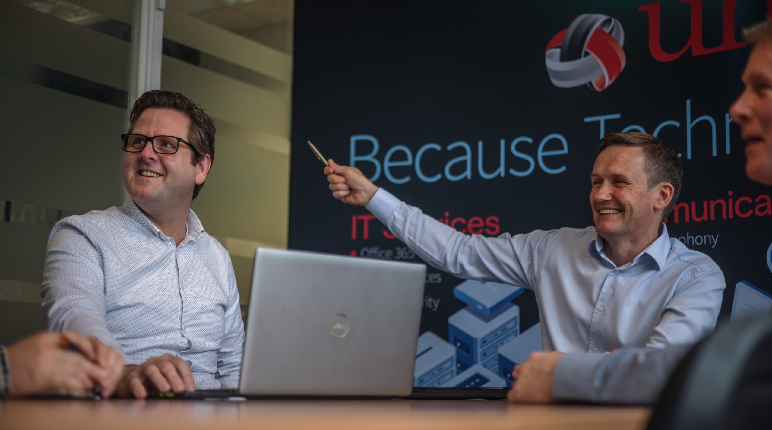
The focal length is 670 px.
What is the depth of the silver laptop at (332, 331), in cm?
125.4
